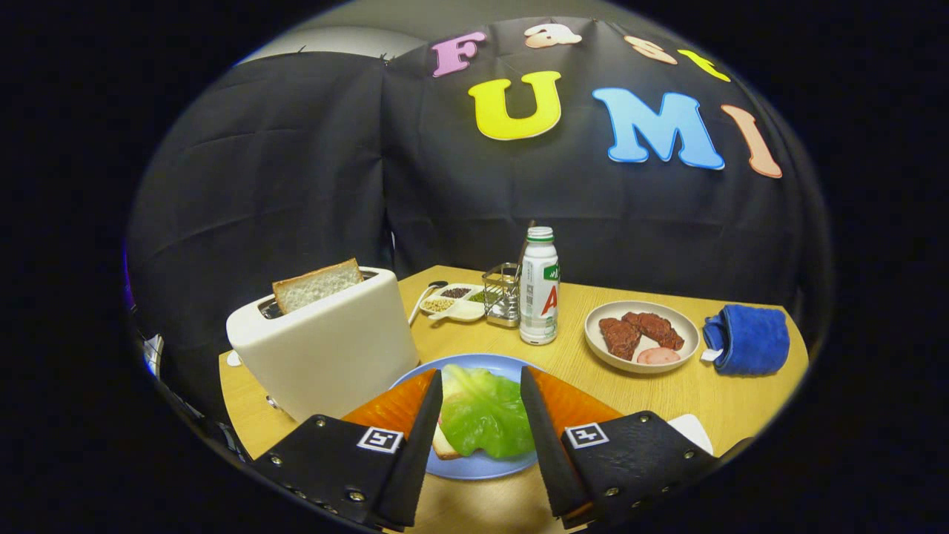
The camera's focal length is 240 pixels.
- What distance separates the boxy white toaster @ (327, 345) from the round cream bowl @ (641, 334)?
[A] 222 millimeters [B] 112 millimeters [C] 442 millimeters [D] 56 millimeters
- C
- The tall white plastic bottle @ (539, 288) less wide than 98 millimeters?
[A] No [B] Yes
- B
- For this image, determine the depth of the tall white plastic bottle @ (539, 288).
[A] 34 millimeters [B] 347 millimeters [C] 160 millimeters [D] 74 millimeters
- B
